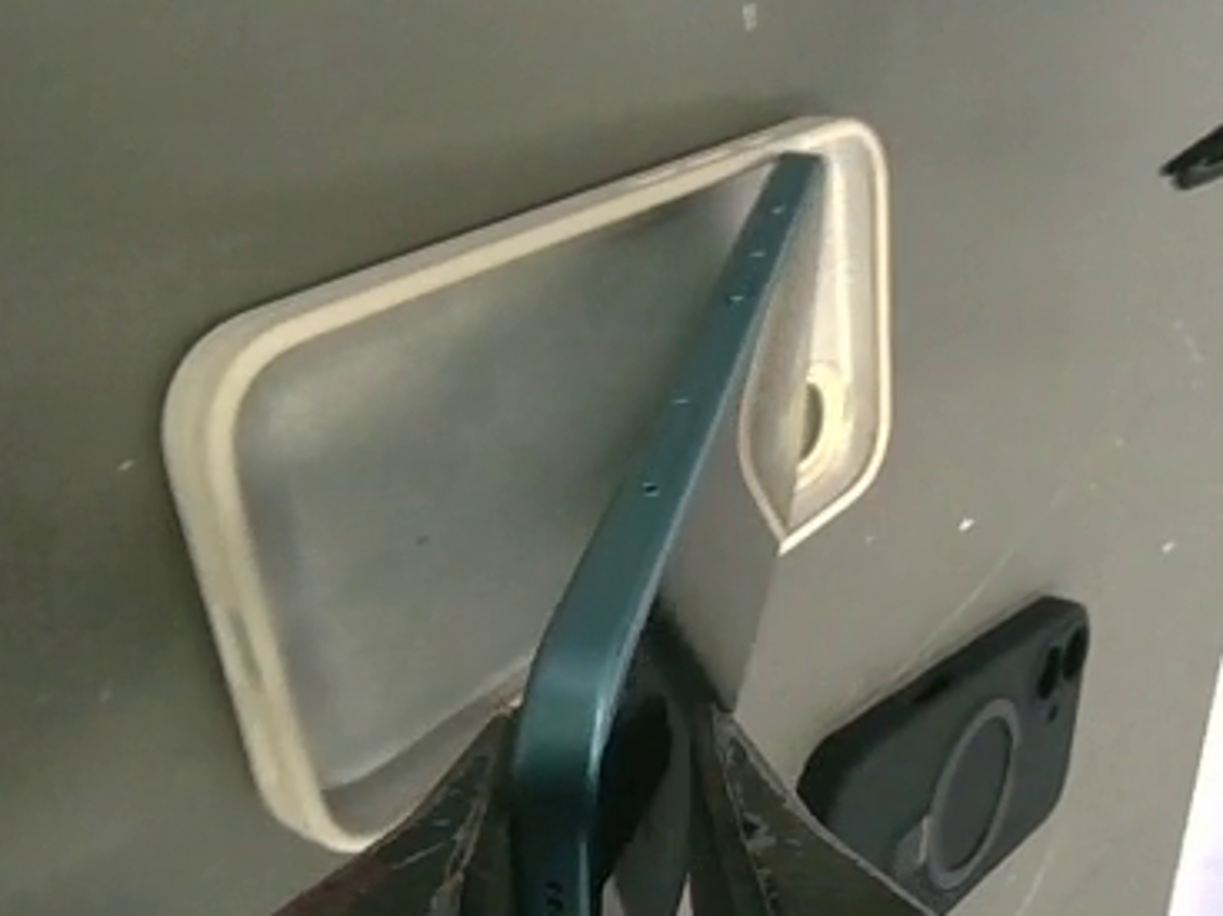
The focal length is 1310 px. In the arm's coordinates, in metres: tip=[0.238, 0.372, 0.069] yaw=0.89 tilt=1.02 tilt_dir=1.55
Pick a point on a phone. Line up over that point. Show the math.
Phone: pixel (654, 624)
Spot straight below the gripper: (313, 629)
Offset right in the picture ~ -0.006 m, ignoring height (the point only appears right of the landing spot because of the viewpoint)
Offset up in the picture ~ 0.018 m
Picture right, in the arm's axes = (cos(yaw), sin(yaw)) = (cos(0.89), sin(0.89)) = (0.629, 0.777)
Picture up, in the arm's axes = (-sin(yaw), cos(yaw)) = (-0.777, 0.629)
Move = offset right * picture right + offset up * picture up = -0.006 * (0.629, 0.777) + 0.018 * (-0.777, 0.629) = (-0.018, 0.007) m
New position = tip + move = (0.238, 0.372) + (-0.018, 0.007) = (0.220, 0.379) m
Distance to move = sqrt((-0.018)**2 + 0.007**2) = 0.019 m
Lined up before moving (within 0.02 m)? 0.019 < 0.02, so yes
